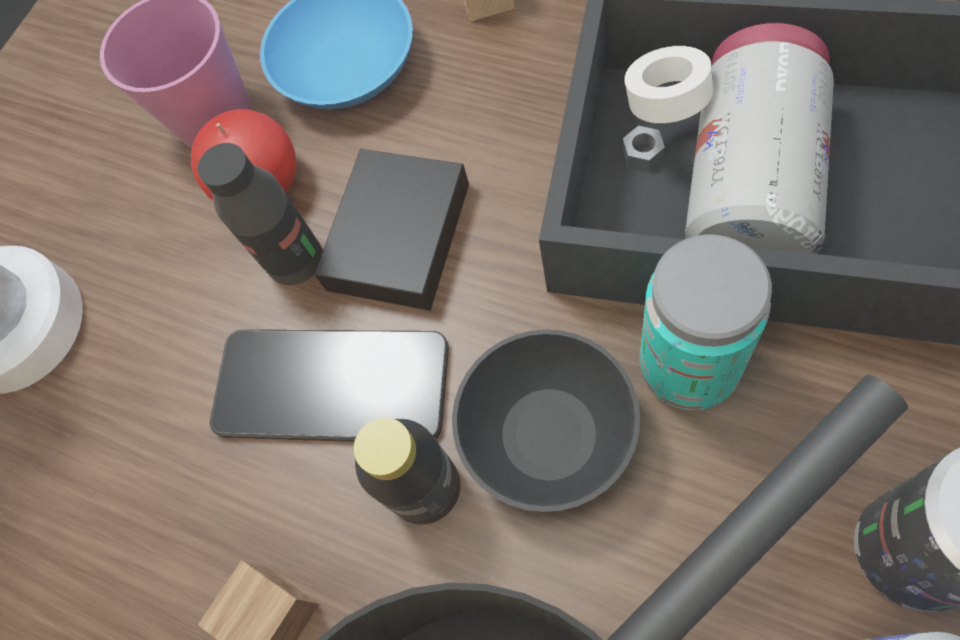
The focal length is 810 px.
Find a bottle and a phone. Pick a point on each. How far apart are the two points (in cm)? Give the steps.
Bottle: at (260, 214), depth ≈ 50.3 cm
Phone: at (327, 382), depth ≈ 54.2 cm
Difference across the image ≈ 11.2 cm
Depth difference = 54.2 - 50.3 = 3.9 cm
Straight-line distance = √(difference across the image² + depth difference²) = √(11.2² + 3.9²) = 11.9 cm
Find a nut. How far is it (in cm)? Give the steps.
Position in the image: (646, 139)
Edges: (623, 148), (663, 148)
Span in the image = 663 - 623 = 40 px
Real span ≈ 2.7 cm
Distance from the camera = focal length · real span / span in the image = 810 · 2.7 / 40 = 54.7 cm
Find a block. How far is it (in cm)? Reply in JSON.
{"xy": [258, 607], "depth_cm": 45.8}
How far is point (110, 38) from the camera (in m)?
0.582
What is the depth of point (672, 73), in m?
0.535
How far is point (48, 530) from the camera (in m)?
0.538
